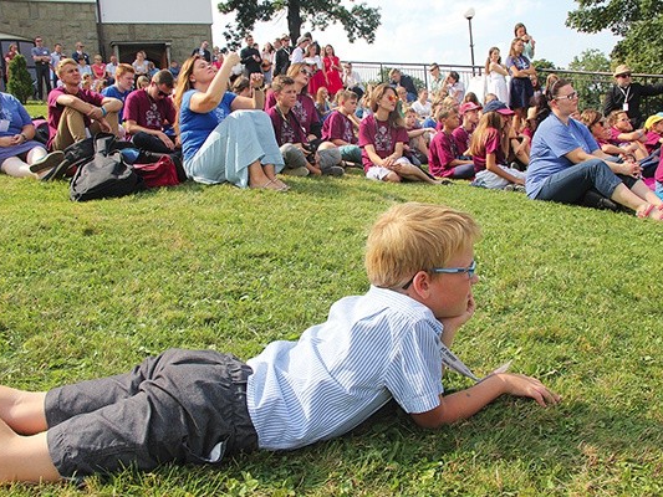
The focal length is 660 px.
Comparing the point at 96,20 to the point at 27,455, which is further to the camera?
the point at 96,20

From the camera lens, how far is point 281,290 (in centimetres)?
425

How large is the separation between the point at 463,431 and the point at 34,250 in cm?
354

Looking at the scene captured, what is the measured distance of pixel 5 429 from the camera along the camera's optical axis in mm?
2341

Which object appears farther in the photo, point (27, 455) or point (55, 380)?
point (55, 380)

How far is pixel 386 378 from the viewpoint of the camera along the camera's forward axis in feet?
7.81

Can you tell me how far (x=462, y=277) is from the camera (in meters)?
2.48

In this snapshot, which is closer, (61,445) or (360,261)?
(61,445)

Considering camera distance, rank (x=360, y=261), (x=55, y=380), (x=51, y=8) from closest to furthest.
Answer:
1. (x=55, y=380)
2. (x=360, y=261)
3. (x=51, y=8)

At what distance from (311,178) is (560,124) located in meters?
2.99

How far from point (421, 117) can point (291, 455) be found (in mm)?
14653

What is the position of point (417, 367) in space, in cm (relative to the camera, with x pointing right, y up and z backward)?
(30, -42, -234)

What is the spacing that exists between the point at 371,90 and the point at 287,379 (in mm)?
7810

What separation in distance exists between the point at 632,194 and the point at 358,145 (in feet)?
14.4

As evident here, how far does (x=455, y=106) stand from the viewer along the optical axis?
11.0 metres

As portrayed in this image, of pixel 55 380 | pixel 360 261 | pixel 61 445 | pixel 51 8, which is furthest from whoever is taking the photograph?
pixel 51 8

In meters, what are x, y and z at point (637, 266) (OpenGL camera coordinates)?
(2.19, -0.13, -4.68)

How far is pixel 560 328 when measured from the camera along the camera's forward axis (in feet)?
11.5

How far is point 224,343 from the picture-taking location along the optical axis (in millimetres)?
3512

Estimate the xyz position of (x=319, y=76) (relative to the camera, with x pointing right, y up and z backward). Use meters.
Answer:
(-0.33, 4.63, -17.76)

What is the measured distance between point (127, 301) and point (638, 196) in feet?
17.2

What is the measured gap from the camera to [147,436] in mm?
2306

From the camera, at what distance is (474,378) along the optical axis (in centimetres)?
274
